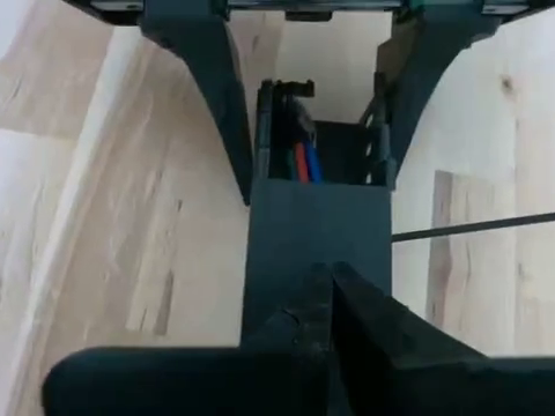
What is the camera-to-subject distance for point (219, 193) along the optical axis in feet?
0.625

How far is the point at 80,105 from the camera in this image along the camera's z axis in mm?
195

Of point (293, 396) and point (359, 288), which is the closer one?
point (293, 396)

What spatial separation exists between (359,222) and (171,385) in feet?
0.287

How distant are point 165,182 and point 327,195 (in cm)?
10.3

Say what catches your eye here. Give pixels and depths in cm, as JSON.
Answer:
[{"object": "lid", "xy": [315, 225], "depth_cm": 11.4}]

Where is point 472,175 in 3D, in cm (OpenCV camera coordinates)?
(10.7, -1.8, 20.0)

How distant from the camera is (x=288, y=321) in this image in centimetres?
6.8

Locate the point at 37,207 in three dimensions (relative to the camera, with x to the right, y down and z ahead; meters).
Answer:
(-0.113, 0.000, 0.180)

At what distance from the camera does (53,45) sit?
0.664 feet

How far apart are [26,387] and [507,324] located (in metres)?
0.225

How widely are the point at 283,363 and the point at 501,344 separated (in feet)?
0.615

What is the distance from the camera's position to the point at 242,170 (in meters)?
0.167

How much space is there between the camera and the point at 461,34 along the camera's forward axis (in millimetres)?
140

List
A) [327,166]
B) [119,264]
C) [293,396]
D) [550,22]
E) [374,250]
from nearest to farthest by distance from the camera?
[293,396], [374,250], [327,166], [119,264], [550,22]

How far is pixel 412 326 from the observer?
0.216ft

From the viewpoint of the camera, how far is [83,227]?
0.183m

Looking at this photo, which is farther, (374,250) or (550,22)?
(550,22)
